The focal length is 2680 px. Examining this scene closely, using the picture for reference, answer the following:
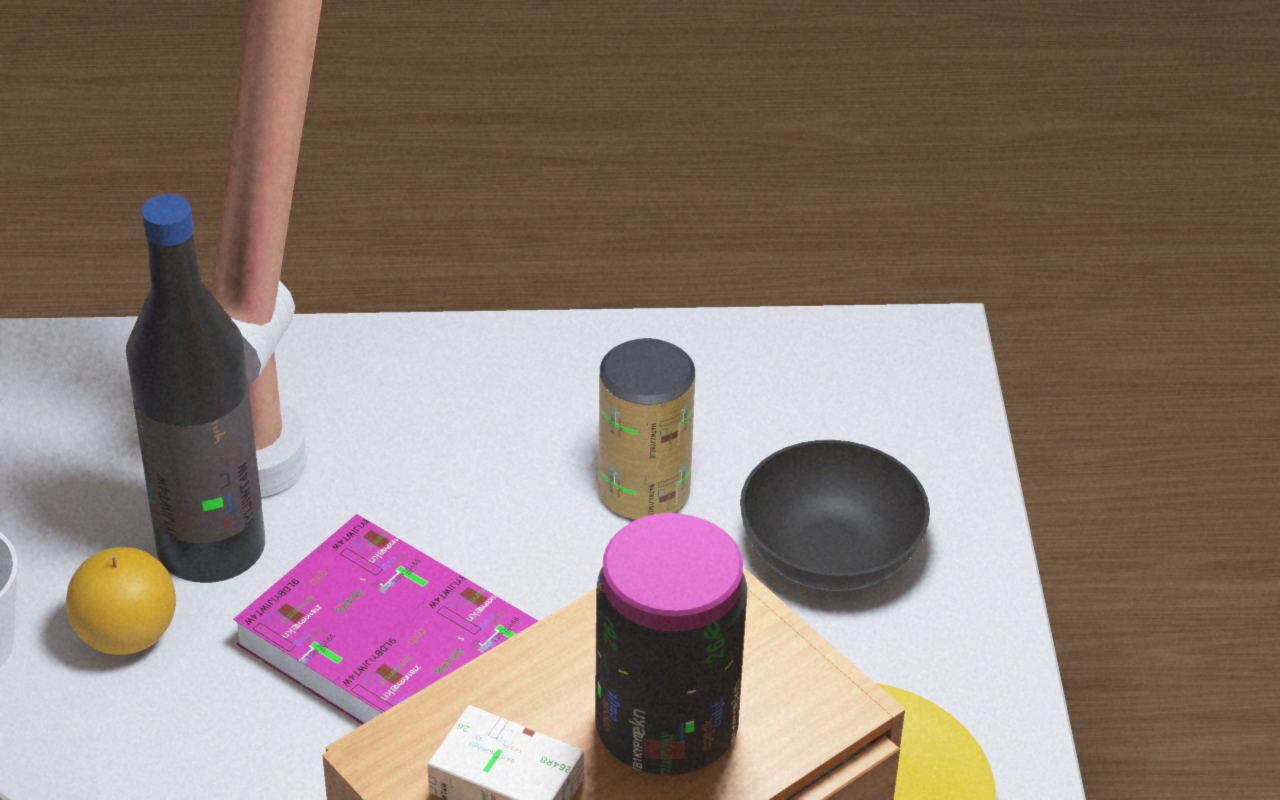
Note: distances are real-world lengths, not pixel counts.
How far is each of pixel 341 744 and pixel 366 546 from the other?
0.452m

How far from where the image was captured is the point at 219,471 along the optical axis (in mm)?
1779

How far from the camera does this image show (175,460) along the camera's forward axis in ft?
5.793

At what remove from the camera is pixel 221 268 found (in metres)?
1.781

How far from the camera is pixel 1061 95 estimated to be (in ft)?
12.100

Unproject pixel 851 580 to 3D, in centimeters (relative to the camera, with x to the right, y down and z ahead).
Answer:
(14.2, 12.2, 180.5)

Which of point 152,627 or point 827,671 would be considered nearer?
point 827,671

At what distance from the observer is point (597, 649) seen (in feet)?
4.438

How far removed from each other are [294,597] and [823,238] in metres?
1.753

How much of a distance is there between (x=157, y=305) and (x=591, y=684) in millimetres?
447

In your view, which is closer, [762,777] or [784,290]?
[762,777]

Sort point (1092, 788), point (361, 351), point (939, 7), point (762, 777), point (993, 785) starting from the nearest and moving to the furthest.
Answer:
point (762, 777)
point (993, 785)
point (361, 351)
point (1092, 788)
point (939, 7)

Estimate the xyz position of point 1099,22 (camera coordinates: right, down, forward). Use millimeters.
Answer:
(654, -537, 3815)

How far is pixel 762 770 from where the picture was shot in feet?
4.551

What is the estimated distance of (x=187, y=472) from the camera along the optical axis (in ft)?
5.814

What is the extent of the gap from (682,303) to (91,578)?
166.9 cm

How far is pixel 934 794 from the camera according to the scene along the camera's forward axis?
1719mm
